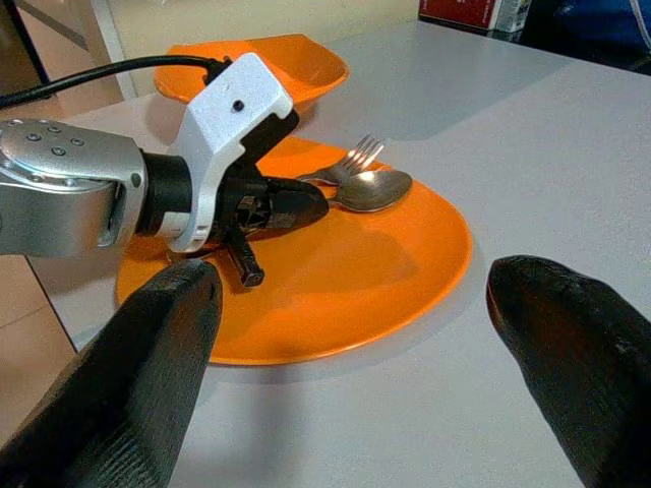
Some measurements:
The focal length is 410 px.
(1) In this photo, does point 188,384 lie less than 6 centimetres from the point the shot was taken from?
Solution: No.
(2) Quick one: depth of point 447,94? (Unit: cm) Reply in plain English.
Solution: The depth of point 447,94 is 48.0 centimetres.
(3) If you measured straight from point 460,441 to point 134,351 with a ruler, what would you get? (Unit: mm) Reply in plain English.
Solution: The distance separating point 460,441 and point 134,351 is roughly 169 millimetres.
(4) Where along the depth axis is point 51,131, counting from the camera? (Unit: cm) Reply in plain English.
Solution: The range from the camera to point 51,131 is 18.4 centimetres.
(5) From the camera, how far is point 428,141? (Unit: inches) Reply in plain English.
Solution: The camera is separated from point 428,141 by 15.3 inches.
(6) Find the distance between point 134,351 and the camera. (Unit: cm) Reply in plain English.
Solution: Seen from the camera, point 134,351 lies at a depth of 6.4 centimetres.
